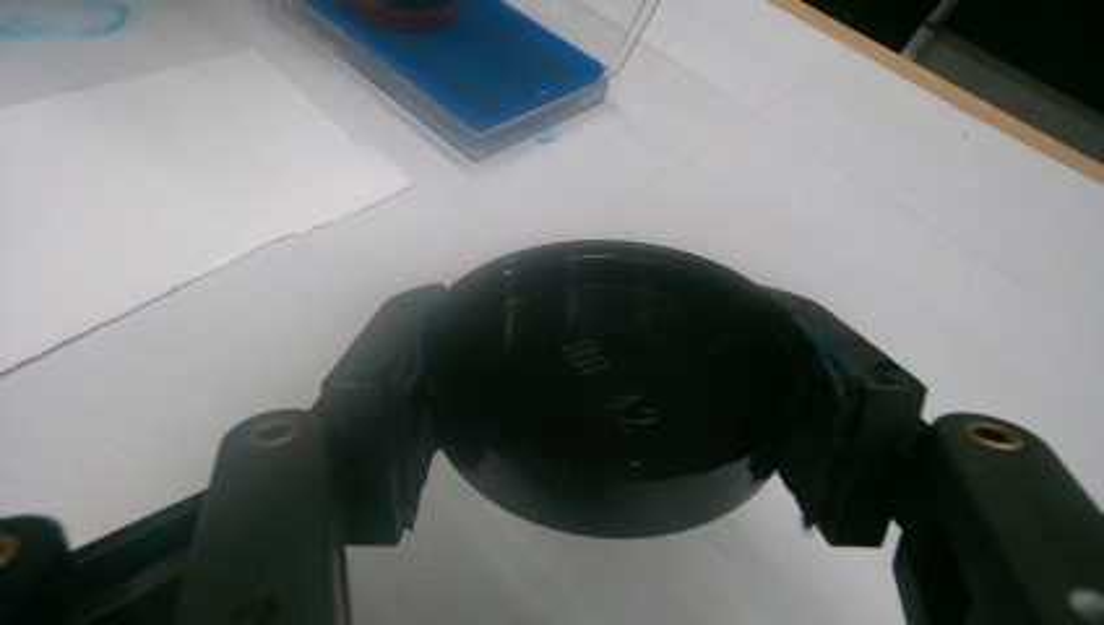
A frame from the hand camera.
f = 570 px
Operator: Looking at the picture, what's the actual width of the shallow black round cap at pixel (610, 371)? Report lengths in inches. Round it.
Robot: Roughly 2in
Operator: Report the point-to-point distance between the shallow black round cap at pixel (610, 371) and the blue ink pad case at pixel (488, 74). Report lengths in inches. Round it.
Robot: Roughly 7in
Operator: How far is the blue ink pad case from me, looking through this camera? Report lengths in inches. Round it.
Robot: Roughly 10in
